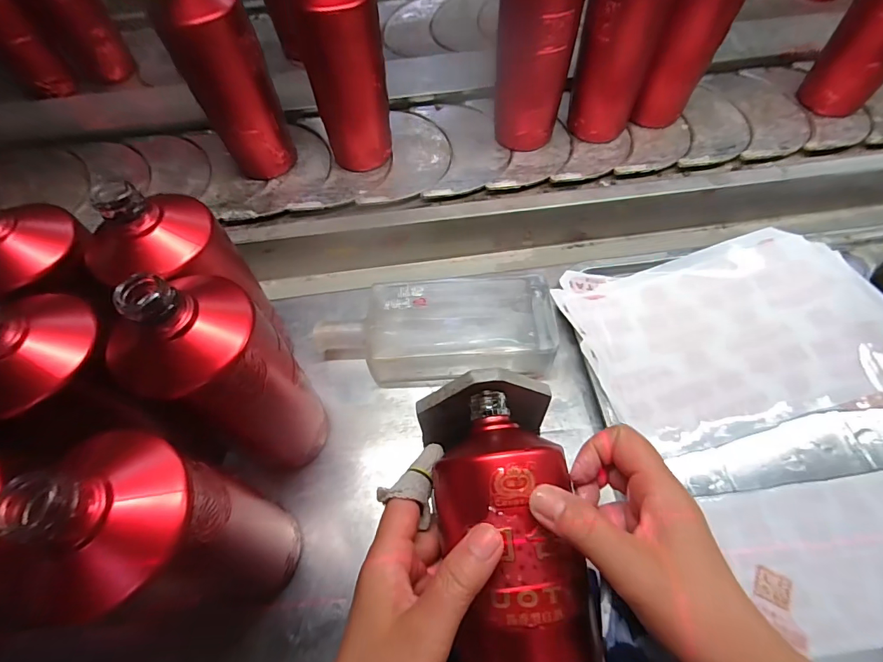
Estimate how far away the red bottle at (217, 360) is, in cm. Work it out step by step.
Opposite edges: (112, 301), (324, 410)
Actual size ≈ 17.2 cm
Size in pixels = √((324 - 112)² + (410 - 301)²) = 238 px
Focal length ≈ 430 px
Distance = focal length · actual size / size in pixels = 430 · 17.2 / 238 = 31.1 cm
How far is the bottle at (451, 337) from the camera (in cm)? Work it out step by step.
Opposite edges: (313, 341), (557, 324)
Actual size ≈ 23.7 cm
Size in pixels = √((557 - 313)² + (341 - 324)²) = 245 px
Distance = focal length · actual size / size in pixels = 430 · 23.7 / 245 = 41.6 cm
